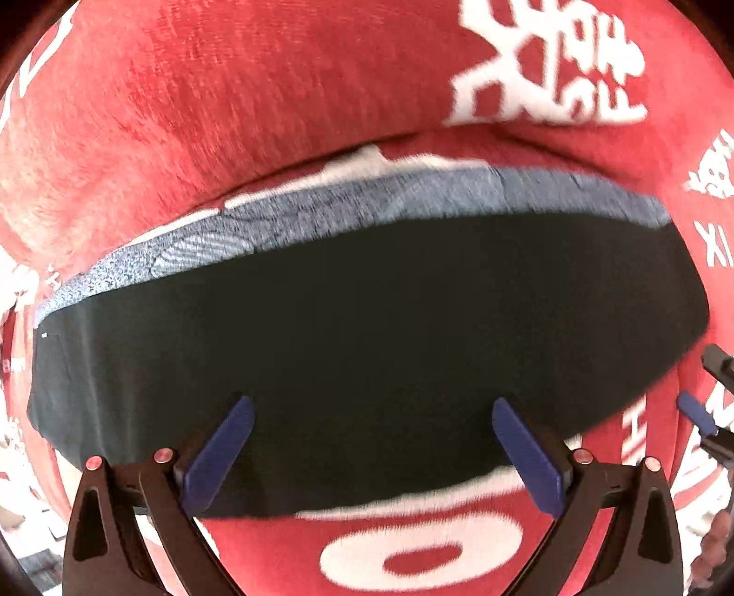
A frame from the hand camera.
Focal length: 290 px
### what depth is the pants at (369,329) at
Approximately 5.4 inches.

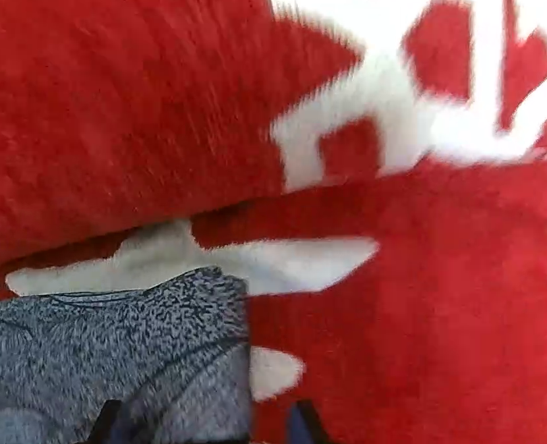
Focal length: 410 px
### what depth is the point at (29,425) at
Approximately 5.2 inches.

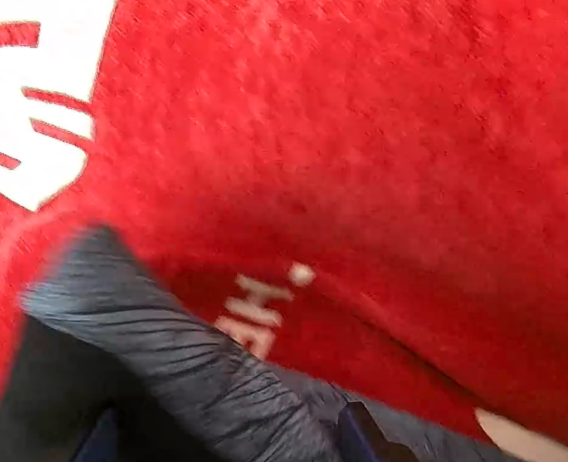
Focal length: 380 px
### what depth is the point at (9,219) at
Approximately 8.4 inches.

